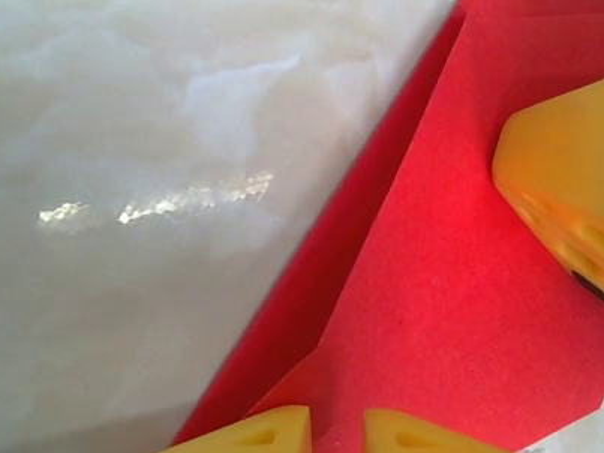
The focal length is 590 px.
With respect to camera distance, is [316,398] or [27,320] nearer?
[27,320]

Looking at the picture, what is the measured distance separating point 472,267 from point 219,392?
6.0 cm

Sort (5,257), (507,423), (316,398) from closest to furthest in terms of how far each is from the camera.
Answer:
(5,257)
(316,398)
(507,423)

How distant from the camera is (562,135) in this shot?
4.09 inches

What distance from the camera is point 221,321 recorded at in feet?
0.312

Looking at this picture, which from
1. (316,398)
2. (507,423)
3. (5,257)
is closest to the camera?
(5,257)

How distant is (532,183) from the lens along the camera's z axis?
0.108 m

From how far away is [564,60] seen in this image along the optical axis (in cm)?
13.9

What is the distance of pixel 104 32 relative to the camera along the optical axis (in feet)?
0.283

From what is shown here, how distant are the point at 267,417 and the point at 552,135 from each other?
0.071 meters

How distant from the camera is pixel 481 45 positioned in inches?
4.88

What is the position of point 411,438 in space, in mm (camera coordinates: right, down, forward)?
(15, 29, 80)

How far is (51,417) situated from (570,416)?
121 millimetres

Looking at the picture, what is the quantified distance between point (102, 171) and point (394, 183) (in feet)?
0.174

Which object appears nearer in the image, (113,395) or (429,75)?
(113,395)

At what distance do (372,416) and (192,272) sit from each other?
3.5 cm

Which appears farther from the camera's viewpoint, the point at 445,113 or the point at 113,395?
the point at 445,113

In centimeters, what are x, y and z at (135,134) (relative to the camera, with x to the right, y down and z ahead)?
(-2.5, -1.4, 8.9)

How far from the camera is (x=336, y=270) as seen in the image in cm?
10.5

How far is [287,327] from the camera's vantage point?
10.0cm

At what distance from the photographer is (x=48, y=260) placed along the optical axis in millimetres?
83

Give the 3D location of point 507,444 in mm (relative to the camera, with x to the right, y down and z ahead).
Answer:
(46, 49, 131)
